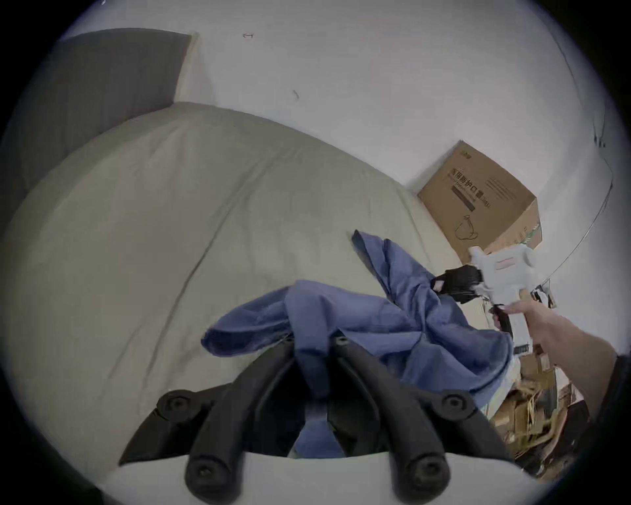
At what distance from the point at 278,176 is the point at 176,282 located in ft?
1.012

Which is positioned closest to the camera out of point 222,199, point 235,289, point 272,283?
point 235,289

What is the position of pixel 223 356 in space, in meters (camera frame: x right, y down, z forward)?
(-0.084, 0.094, 0.140)

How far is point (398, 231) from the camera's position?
0.493m

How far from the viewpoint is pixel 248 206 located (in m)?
0.283

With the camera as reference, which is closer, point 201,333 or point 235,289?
point 201,333

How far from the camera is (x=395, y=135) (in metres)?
0.806

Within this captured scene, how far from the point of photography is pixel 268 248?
249 millimetres

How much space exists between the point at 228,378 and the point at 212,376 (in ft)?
0.049

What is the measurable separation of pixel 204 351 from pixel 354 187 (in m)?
0.552

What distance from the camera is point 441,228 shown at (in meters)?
0.858

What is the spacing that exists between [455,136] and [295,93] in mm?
931

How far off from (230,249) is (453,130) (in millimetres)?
1259

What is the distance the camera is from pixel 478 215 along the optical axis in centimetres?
66.0

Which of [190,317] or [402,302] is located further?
[402,302]

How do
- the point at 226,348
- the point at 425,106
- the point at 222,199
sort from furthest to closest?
the point at 425,106
the point at 222,199
the point at 226,348

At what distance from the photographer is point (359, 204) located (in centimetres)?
48.1

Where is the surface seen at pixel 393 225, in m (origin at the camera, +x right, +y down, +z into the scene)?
(0.225, -0.082, 0.506)

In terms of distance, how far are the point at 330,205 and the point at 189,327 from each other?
0.348 metres

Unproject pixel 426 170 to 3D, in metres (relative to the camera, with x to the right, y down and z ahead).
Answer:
(0.681, -0.512, 0.954)

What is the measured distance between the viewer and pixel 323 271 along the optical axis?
0.268m

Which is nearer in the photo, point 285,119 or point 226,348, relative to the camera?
point 226,348

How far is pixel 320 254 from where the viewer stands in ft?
0.941
